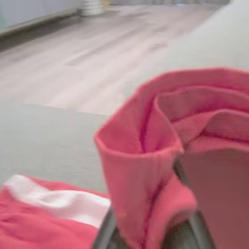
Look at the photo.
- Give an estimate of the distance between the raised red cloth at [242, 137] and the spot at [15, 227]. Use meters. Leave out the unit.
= 0.140
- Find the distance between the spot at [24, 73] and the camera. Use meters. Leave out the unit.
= 1.873
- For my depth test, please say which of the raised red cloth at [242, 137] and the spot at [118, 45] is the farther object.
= spot at [118, 45]
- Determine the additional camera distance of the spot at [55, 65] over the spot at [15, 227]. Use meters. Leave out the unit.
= 1.752
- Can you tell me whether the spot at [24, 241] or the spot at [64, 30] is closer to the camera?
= spot at [24, 241]
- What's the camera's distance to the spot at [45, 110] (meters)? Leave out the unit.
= 0.467
